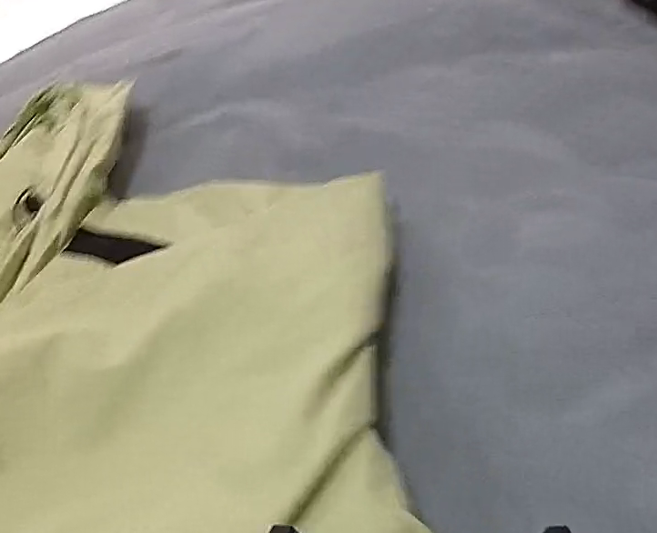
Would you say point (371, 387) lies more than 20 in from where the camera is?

No

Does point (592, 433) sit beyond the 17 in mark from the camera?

No

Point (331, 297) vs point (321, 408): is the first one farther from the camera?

Yes

